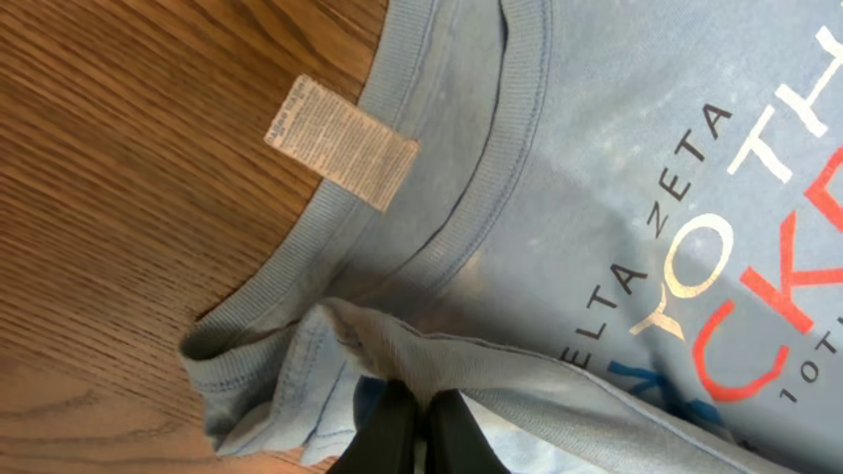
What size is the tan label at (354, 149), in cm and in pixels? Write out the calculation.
Physical size ~ 4.8 cm
Endpoints: (282, 106), (403, 178)
Size in the image = sqrt((403 - 282)**2 + (178 - 106)**2) = 141 px
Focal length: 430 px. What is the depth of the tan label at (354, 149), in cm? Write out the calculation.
Depth = focal length * physical size / size in the image = 430 * 4.8 / 141 = 14.6 cm
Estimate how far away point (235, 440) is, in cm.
16.7
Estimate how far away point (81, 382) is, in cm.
15.7
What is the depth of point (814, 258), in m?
0.203
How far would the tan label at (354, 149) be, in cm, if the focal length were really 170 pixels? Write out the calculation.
Depth = focal length * physical size / size in the image = 170 * 4.8 / 141 = 5.8 cm
